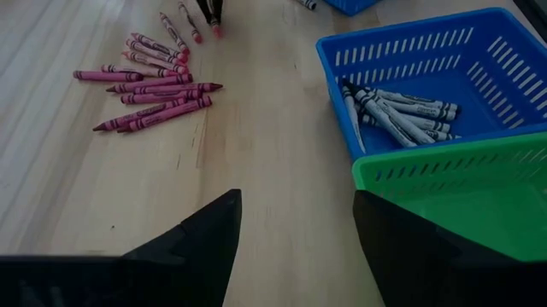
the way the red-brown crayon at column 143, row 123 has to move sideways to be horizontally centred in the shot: right.
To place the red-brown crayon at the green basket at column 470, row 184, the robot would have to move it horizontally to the right in the image.
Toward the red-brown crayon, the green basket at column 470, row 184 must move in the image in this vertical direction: up.
